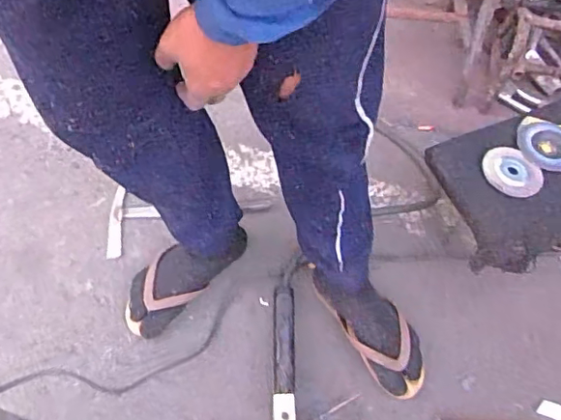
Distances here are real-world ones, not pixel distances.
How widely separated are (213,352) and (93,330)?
0.20 metres

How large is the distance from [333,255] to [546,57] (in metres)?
0.77

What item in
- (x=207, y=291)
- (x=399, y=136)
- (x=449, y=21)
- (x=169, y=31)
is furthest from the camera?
(x=449, y=21)

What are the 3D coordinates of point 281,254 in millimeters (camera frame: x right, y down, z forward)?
(2, 76, 972)

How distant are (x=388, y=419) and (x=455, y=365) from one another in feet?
0.44

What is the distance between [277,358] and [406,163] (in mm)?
447

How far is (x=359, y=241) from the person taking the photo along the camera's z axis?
2.606 feet

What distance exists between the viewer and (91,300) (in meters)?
0.92

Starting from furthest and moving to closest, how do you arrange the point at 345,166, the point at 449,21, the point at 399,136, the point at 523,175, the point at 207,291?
the point at 449,21, the point at 399,136, the point at 207,291, the point at 523,175, the point at 345,166

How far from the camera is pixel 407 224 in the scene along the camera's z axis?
1.02 metres

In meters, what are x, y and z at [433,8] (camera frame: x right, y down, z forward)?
(0.330, -0.436, 1.274)

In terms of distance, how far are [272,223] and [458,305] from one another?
1.115 ft

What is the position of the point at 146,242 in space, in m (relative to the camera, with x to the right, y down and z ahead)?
(-0.231, 0.057, 0.975)

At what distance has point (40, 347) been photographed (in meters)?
0.88

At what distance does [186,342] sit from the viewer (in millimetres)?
891

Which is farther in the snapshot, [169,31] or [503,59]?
[503,59]

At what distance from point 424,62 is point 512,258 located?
627mm

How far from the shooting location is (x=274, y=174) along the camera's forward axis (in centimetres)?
106.4

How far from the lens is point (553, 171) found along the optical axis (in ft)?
2.69

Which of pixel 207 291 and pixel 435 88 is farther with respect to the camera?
pixel 435 88

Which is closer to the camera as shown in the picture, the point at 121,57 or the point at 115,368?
the point at 121,57

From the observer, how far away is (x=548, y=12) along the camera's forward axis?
1.19 meters

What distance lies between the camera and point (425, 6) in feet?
4.20
